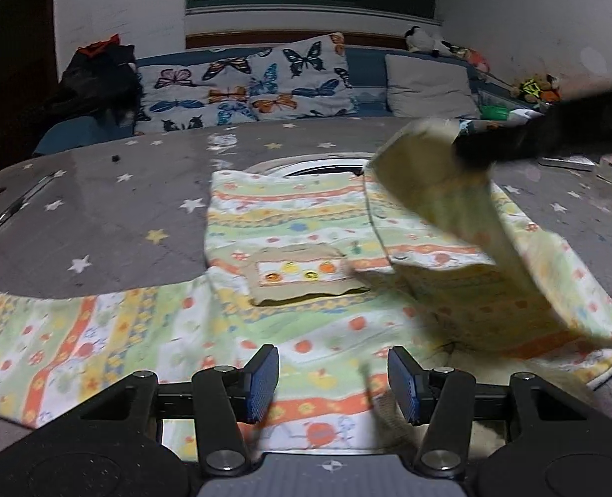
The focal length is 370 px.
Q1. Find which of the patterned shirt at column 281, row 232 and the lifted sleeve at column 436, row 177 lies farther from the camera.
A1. The patterned shirt

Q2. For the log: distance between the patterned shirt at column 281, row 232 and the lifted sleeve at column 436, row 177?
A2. 16.8 cm

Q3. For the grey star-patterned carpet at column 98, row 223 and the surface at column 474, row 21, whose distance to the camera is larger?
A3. The surface at column 474, row 21

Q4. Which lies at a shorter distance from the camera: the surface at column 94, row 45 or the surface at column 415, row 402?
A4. The surface at column 415, row 402

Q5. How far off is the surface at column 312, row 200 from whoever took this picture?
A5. 37.6 cm

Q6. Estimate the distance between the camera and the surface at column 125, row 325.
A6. 21.9 cm

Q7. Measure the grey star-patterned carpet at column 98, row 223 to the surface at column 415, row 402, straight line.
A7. 35.2 cm

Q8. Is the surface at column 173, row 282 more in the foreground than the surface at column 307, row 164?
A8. Yes

